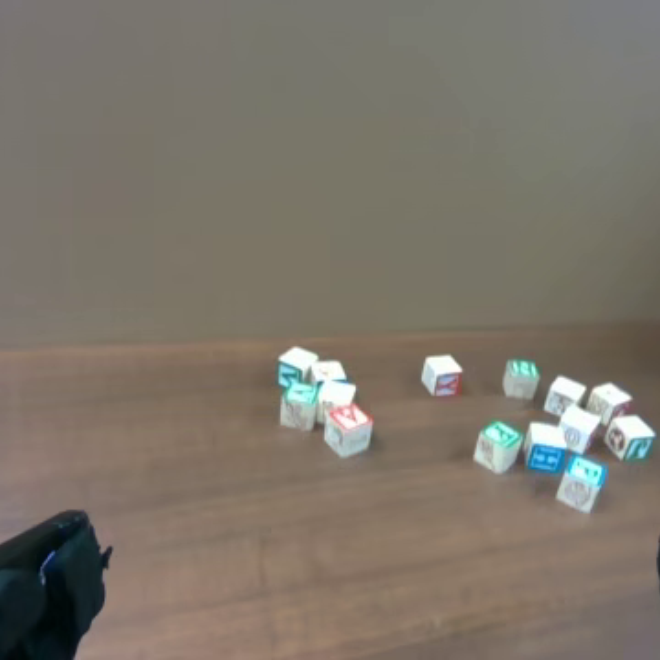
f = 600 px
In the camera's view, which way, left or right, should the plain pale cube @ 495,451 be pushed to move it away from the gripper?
right
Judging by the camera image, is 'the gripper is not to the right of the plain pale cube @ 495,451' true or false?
true
